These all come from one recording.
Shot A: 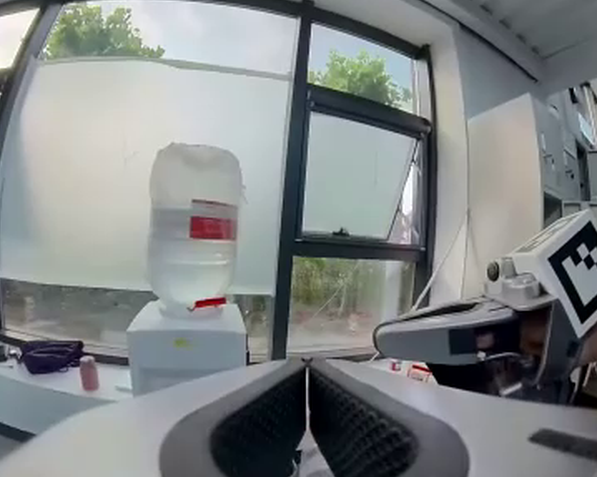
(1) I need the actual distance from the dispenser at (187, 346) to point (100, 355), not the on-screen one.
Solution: Around 89.0 centimetres
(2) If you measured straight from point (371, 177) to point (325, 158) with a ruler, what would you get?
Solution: Around 30.9 centimetres
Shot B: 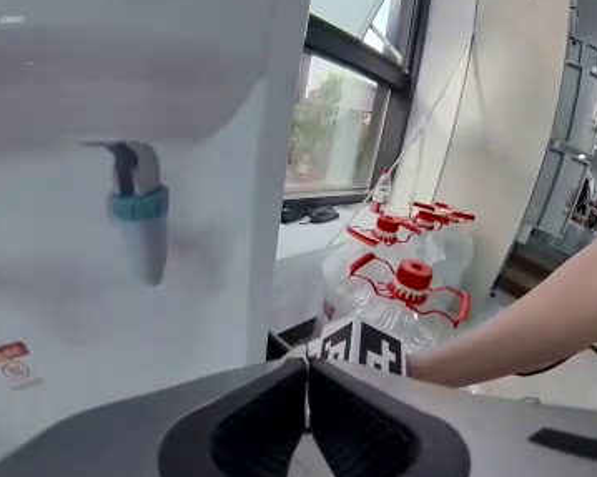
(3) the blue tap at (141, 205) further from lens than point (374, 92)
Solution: No
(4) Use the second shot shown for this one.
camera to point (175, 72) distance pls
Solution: Around 9.2 centimetres
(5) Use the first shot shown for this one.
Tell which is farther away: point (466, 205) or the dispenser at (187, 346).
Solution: Point (466, 205)
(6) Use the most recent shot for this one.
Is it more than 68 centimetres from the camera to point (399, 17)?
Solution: Yes
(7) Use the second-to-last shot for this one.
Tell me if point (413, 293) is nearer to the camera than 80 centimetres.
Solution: No
